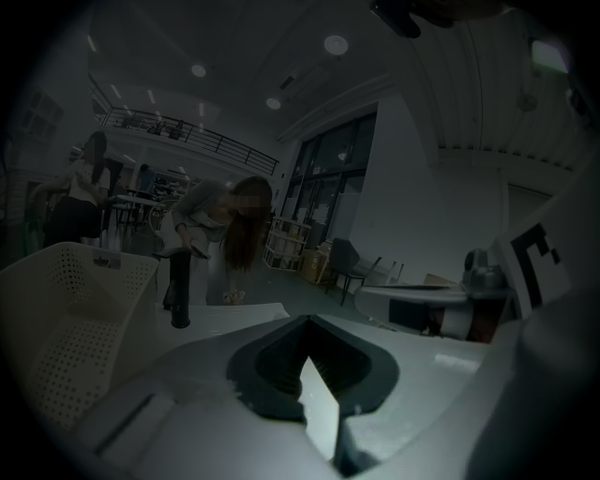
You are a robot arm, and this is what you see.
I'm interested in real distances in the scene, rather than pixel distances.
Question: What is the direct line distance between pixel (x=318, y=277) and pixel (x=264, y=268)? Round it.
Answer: Around 0.9 meters.

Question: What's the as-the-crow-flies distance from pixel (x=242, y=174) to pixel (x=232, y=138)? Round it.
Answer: Around 1.6 meters.

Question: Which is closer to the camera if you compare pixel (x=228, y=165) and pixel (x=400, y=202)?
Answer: Pixel (x=400, y=202).

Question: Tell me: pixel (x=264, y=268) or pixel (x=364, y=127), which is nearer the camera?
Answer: Pixel (x=264, y=268).

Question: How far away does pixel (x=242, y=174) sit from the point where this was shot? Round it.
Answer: Around 5.1 meters.

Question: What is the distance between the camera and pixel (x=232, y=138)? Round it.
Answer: Around 4.5 meters.

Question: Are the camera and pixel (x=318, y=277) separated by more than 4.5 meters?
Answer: No.

